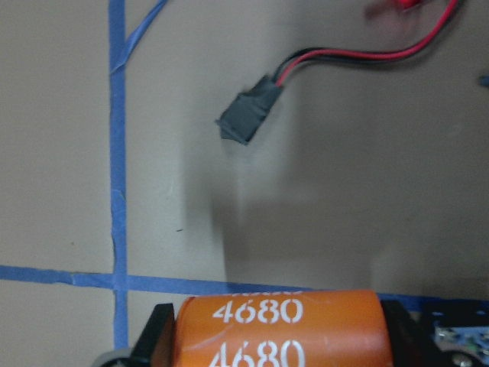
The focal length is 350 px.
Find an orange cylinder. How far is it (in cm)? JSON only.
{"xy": [279, 329], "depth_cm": 13.0}
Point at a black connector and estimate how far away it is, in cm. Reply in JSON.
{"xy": [240, 121], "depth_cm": 18.7}
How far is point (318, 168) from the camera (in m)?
0.201
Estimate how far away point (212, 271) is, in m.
0.218
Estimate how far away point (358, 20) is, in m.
0.186
